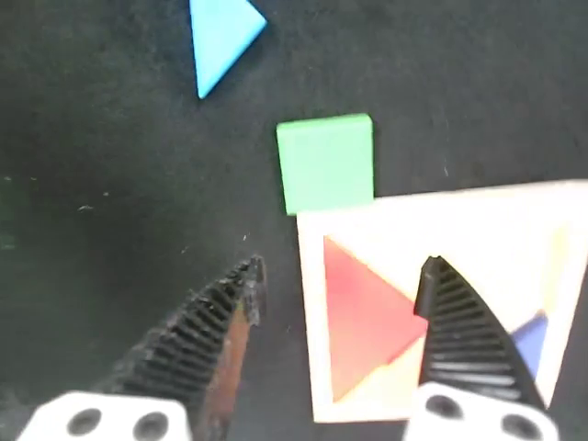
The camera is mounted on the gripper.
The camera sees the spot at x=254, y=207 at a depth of 18.7 centimeters.
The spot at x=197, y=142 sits 17.7 centimeters from the camera.
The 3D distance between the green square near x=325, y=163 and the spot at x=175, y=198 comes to 6.9 centimeters.
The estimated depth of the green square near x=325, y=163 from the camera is 16.8 centimeters.
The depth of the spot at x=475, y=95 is 16.8 centimeters.
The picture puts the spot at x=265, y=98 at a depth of 17.1 centimeters.
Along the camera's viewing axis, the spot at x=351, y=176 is 17.1 centimeters out.
